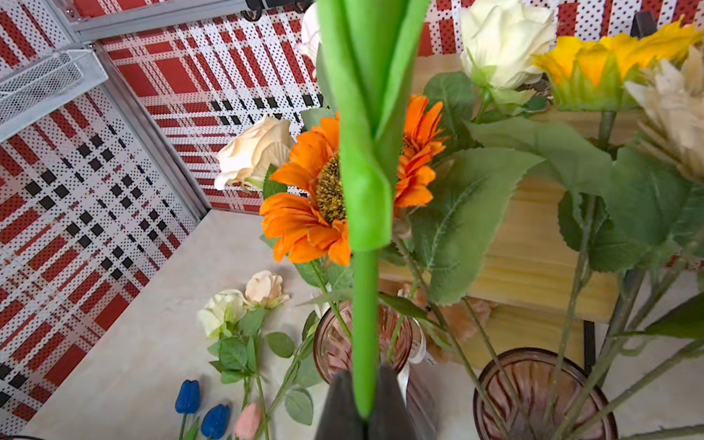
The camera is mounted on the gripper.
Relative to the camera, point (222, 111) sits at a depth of 74.8 centimeters.
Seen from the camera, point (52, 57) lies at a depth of 65.4 centimeters.
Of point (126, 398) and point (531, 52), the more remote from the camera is point (126, 398).
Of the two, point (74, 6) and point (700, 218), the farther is point (74, 6).
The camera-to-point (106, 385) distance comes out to 69.1 centimeters.
